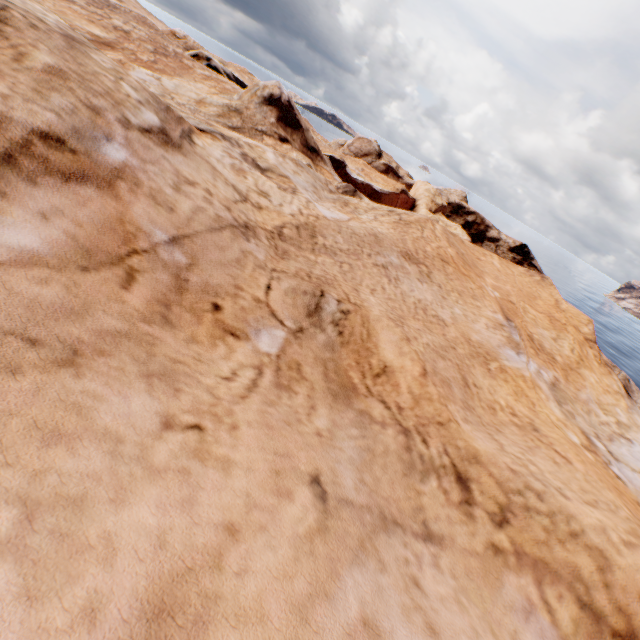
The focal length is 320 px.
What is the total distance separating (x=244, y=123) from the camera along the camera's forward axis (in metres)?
17.5

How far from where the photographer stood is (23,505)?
5.05 feet

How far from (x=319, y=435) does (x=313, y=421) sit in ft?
0.78

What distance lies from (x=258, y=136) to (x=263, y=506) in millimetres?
19190

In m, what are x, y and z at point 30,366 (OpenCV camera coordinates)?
(-1.92, 0.31, 2.12)

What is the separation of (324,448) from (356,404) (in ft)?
4.03

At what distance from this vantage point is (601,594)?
3.61 m

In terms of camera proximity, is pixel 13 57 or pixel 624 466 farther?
pixel 624 466

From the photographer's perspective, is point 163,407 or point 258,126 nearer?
point 163,407

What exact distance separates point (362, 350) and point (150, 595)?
4.79 metres

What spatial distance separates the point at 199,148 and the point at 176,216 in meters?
3.21

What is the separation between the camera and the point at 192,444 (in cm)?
261

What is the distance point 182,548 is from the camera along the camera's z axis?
6.29 feet

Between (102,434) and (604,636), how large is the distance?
210 inches

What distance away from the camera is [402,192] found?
126ft

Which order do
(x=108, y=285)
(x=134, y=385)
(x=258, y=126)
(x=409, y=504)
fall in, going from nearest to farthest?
1. (x=134, y=385)
2. (x=108, y=285)
3. (x=409, y=504)
4. (x=258, y=126)

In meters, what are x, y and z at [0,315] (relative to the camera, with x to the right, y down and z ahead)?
(-2.25, -0.03, 2.25)

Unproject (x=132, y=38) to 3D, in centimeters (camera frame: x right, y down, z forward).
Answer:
(-1074, -1612, 1833)

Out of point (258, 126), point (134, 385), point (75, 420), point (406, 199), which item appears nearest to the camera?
point (75, 420)

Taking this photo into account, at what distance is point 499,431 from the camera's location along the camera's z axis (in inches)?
222

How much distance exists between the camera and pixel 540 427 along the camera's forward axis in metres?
6.12

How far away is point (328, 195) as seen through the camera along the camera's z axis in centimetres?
1253

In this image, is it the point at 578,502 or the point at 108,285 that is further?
the point at 578,502
